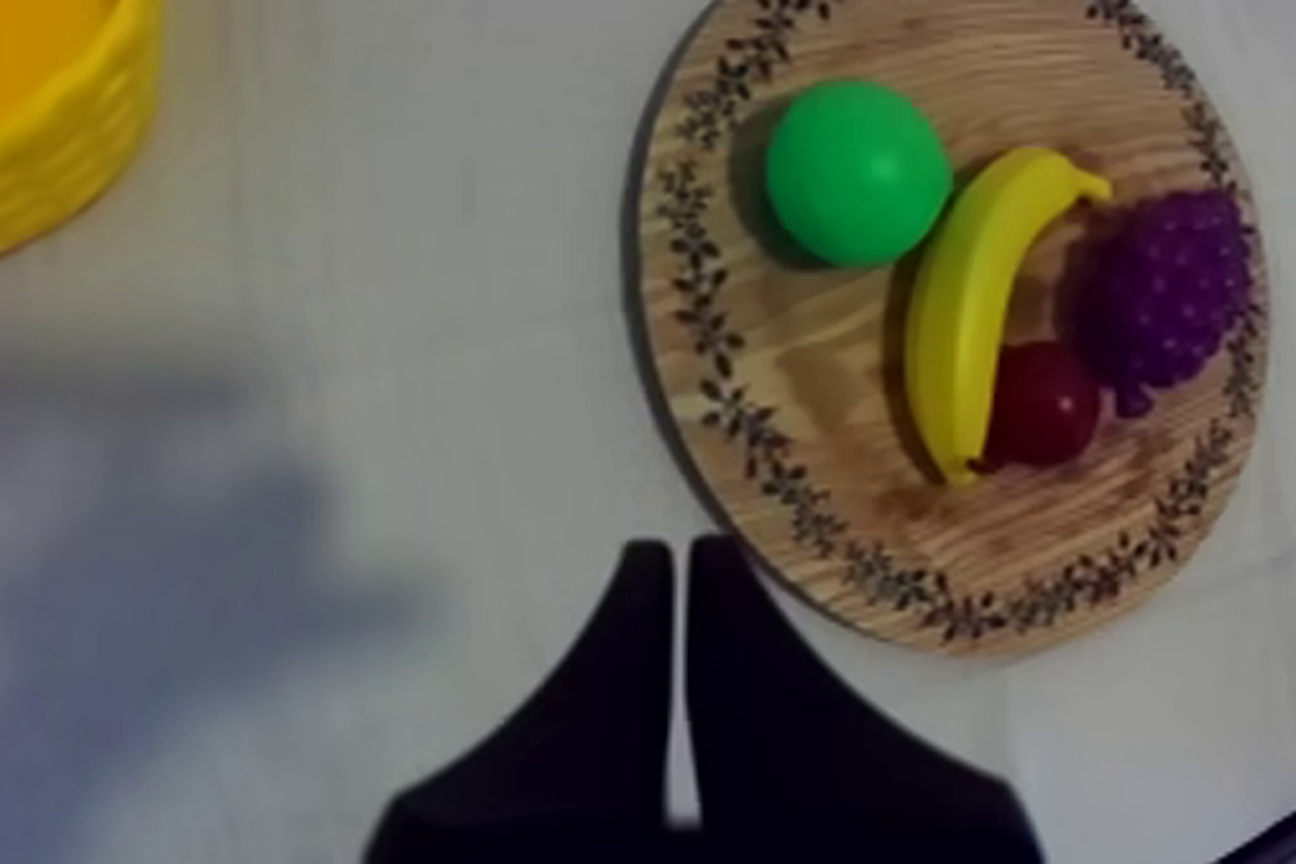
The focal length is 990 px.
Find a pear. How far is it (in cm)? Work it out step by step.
Position in the image: (857, 169)
Edge pixels: (787, 105), (920, 239)
Span in pixels = √((920 - 787)² + (239 - 105)²) = 189 px
Physical span ≈ 6.9 cm
Depth = focal length × physical span / span in pixels = 990 × 6.9 / 189 = 36.1 cm
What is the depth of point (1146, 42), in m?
0.438
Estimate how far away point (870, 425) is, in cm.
39.1
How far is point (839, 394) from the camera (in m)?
0.387
